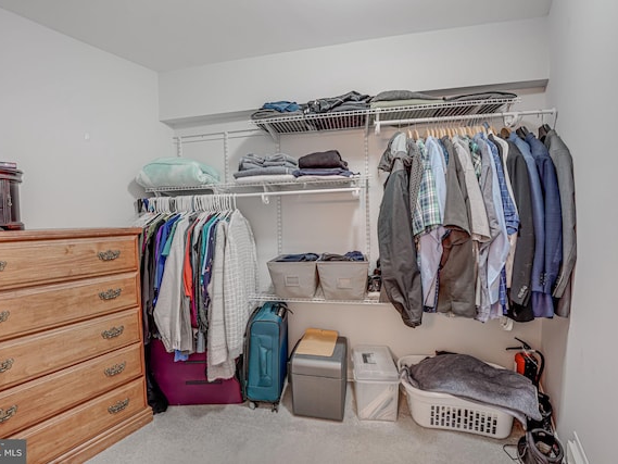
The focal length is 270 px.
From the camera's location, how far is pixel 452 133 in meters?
1.56

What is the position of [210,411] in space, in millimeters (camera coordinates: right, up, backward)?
(-637, -1148, -1693)

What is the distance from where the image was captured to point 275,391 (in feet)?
5.51

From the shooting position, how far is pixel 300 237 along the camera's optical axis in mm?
2034

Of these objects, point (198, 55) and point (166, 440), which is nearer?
point (166, 440)

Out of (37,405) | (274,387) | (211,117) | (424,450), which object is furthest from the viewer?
(211,117)

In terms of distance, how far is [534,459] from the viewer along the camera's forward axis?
124 cm

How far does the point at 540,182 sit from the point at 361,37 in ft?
4.51

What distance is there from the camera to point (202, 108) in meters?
2.06

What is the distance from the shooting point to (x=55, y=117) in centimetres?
158

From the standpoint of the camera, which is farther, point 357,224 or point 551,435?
point 357,224

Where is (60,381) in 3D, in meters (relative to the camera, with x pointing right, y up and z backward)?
(-1.16, -0.70, -1.20)

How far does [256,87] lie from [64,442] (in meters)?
2.33

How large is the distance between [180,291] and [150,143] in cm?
129

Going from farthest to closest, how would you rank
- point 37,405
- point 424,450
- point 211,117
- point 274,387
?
point 211,117, point 274,387, point 424,450, point 37,405

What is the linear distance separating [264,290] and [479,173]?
5.10 feet

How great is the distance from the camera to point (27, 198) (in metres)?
1.47

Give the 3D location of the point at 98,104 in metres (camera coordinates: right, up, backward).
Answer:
(-1.45, 0.87, -1.79)

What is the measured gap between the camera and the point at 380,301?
151 centimetres

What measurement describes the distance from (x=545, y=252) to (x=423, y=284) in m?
0.53

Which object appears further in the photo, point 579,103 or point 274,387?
point 274,387

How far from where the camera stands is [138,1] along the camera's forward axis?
140 centimetres

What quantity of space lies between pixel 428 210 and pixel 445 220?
0.28 feet
